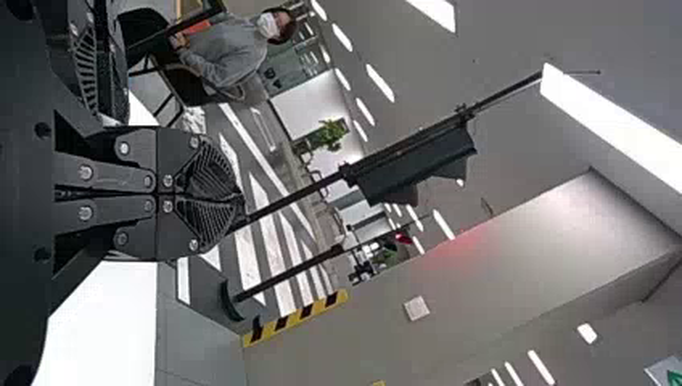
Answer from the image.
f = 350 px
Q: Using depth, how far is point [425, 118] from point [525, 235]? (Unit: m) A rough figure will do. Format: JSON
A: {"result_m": 3.5}
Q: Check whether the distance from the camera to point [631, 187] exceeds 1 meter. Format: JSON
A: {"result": true}
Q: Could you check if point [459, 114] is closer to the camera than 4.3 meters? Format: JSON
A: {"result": true}
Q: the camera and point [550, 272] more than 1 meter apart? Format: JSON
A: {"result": true}
